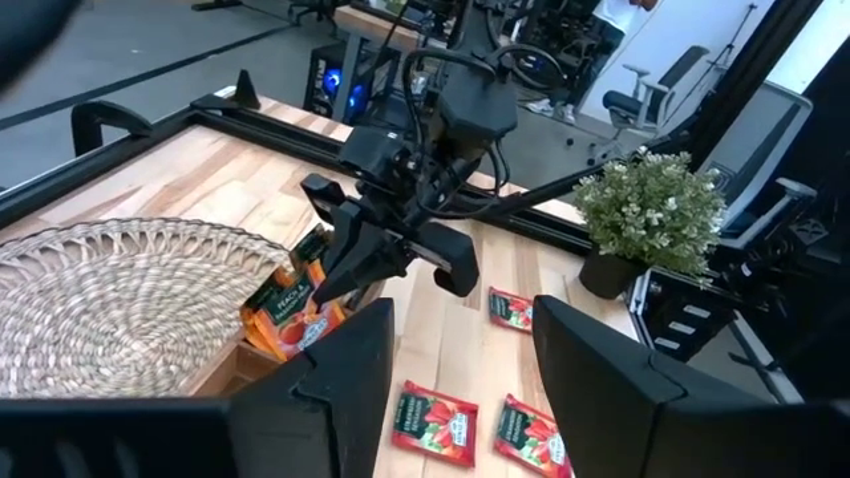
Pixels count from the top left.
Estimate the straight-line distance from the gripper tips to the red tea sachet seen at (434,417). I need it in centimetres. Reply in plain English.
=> Straight-line range from the fingertips to the red tea sachet seen at (434,417): 31.3 centimeters.
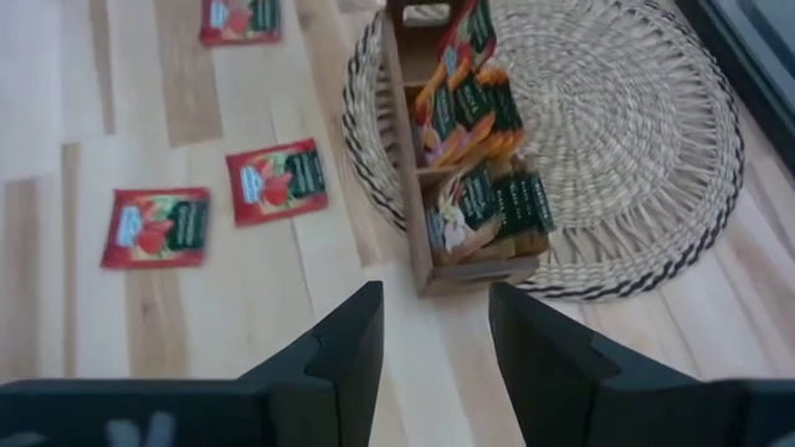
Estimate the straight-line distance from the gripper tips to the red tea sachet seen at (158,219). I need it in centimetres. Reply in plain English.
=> Straight-line range from the fingertips to the red tea sachet seen at (158,219): 29.2 centimeters.
